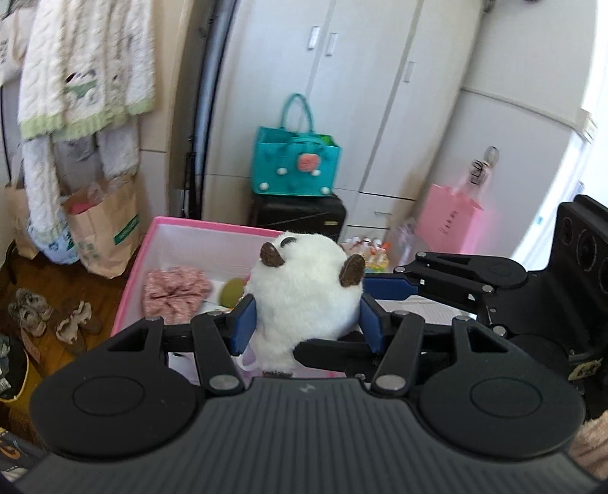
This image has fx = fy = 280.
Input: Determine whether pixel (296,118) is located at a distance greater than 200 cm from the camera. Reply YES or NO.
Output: NO.
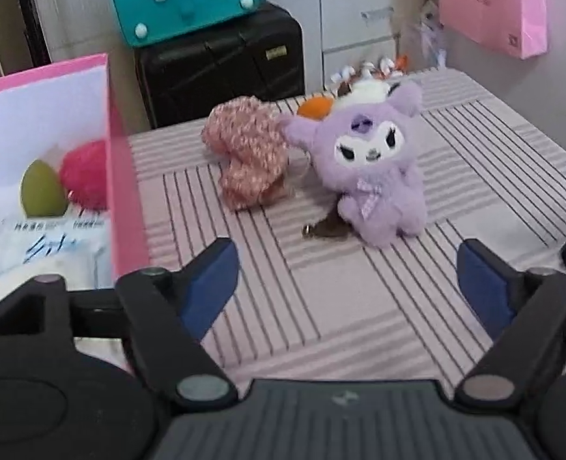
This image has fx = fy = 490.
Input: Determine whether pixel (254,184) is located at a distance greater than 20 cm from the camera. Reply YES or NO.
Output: YES.
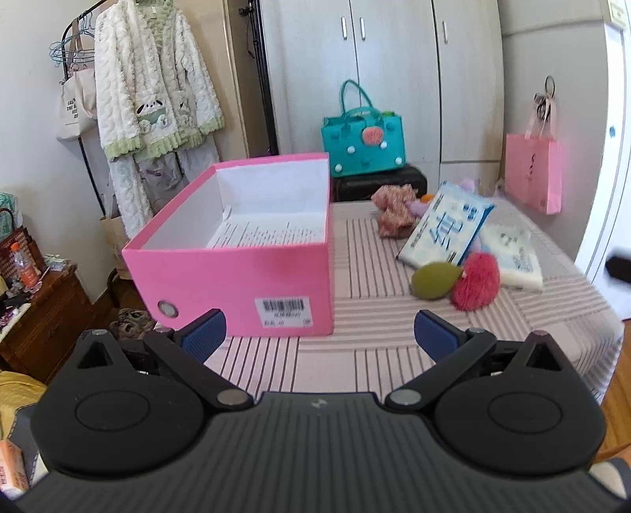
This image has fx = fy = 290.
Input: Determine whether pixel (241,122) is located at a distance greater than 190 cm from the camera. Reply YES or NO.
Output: NO.
